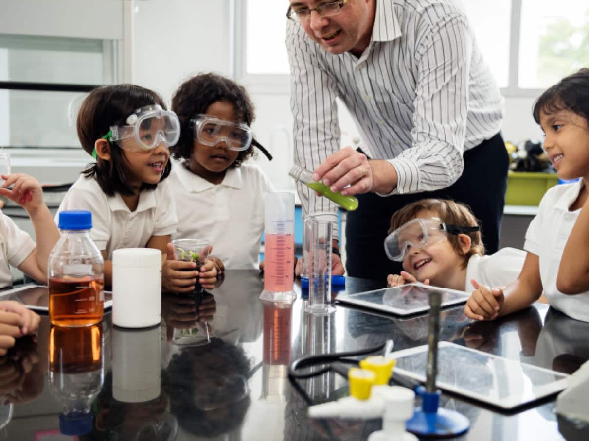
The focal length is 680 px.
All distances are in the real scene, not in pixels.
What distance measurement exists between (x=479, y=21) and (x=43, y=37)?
2.69 m

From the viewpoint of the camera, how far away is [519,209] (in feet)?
12.2

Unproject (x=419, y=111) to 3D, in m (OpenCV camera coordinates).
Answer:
(0.33, -0.29, 1.78)

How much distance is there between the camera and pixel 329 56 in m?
1.99

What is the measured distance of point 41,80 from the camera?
2868 millimetres

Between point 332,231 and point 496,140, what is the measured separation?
0.81 metres

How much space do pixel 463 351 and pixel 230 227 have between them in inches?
51.0

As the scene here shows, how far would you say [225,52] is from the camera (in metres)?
4.47

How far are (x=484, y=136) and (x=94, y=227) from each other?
45.1 inches

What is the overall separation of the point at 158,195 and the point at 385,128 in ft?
2.36

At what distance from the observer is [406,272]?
179 cm

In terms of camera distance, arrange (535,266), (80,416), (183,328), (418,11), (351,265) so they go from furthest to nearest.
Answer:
(351,265) → (418,11) → (535,266) → (183,328) → (80,416)

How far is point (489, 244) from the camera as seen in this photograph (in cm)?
213

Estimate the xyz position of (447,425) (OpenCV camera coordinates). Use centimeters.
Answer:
(17, 22, 73)

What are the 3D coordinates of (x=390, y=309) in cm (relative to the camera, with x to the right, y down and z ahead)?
(19, 17, 130)

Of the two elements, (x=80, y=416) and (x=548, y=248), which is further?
(x=548, y=248)

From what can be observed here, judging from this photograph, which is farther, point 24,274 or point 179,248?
point 24,274

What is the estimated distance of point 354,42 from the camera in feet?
5.91

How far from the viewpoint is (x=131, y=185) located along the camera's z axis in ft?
6.02

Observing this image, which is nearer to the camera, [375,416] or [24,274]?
[375,416]

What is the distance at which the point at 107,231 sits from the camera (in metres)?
1.79

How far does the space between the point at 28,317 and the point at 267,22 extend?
3.80 metres

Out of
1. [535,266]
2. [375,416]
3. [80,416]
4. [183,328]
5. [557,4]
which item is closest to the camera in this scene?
[375,416]
